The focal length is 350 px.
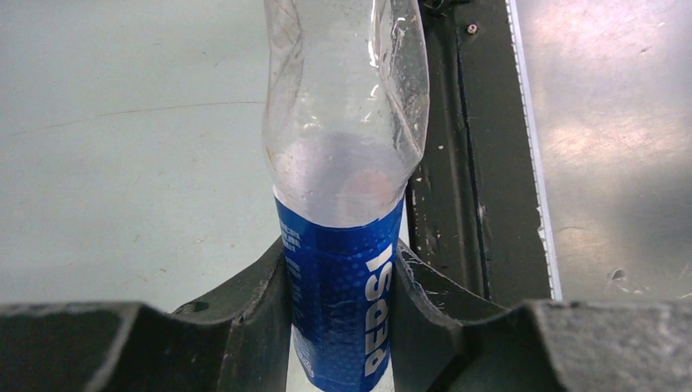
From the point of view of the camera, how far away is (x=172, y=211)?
1.028 feet

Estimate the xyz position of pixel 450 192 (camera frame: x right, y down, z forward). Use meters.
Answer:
(0.096, -0.004, 0.327)

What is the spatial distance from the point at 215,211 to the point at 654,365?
0.321 meters

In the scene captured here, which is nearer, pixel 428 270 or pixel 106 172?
pixel 428 270

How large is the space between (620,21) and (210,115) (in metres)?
0.434

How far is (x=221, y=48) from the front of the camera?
342 millimetres

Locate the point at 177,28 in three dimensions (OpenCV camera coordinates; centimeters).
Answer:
(-16.9, -16.6, 34.3)

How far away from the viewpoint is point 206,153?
1.063 ft

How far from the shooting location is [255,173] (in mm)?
323

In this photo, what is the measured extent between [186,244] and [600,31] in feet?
1.525

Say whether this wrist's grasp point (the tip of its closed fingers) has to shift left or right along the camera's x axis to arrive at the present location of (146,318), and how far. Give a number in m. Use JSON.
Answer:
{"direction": "left", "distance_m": 0.021}

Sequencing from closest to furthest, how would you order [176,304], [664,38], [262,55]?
[176,304] < [262,55] < [664,38]

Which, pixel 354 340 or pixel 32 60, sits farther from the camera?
pixel 32 60

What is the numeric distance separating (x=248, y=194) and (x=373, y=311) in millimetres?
237

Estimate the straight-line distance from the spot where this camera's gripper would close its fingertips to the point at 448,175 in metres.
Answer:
0.208

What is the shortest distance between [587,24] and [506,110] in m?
0.139

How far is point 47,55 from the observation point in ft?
1.088

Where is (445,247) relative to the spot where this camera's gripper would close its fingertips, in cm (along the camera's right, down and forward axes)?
(9.1, 2.8, 17.0)

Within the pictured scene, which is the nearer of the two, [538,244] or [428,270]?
[428,270]

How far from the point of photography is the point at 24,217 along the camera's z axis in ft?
1.003

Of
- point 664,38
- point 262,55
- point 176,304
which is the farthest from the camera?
point 664,38

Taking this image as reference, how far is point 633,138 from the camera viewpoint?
345 mm

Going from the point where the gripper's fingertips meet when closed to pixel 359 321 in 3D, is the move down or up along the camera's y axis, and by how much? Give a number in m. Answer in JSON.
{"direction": "down", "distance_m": 0.020}

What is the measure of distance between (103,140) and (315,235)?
32.3cm

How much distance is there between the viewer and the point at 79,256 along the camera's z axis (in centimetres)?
30.3

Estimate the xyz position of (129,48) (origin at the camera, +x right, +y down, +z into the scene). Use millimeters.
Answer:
(-213, -144, 337)

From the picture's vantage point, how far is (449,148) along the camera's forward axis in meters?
0.334
